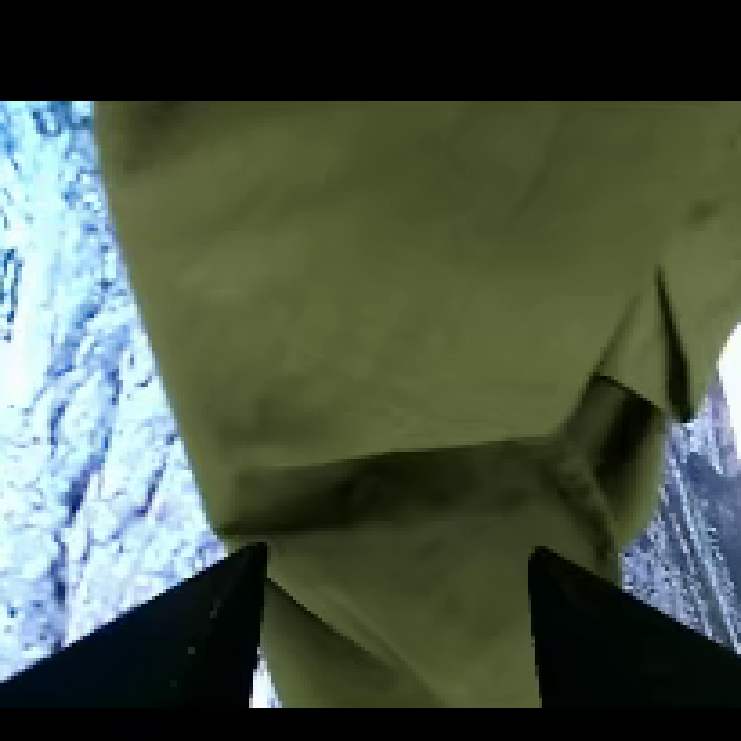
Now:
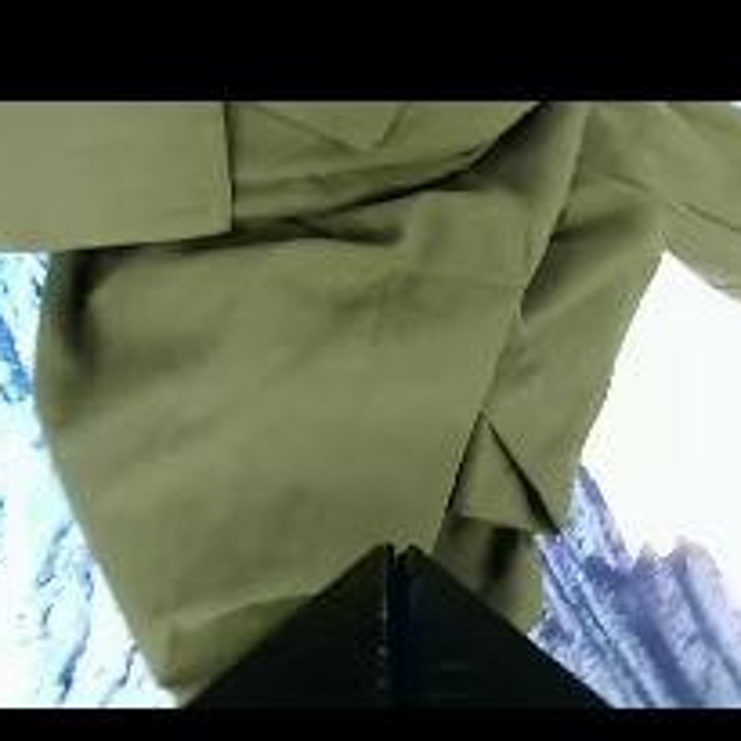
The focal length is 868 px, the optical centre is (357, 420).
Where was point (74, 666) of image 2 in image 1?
[85, 484]
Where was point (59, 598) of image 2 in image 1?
[76, 396]
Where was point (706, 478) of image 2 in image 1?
out of view
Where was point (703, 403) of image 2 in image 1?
out of view
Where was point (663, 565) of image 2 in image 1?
out of view
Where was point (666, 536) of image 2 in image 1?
out of view
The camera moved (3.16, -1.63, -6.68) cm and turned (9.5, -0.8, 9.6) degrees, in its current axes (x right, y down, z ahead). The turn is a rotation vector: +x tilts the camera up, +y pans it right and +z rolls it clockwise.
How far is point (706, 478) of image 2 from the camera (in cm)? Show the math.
Same point in image 1: out of view, so can't triangulate
Depth by eye: about 41.8 cm
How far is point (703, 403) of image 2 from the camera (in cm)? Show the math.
Same point in image 1: out of view, so can't triangulate
Depth by eye: about 42.5 cm
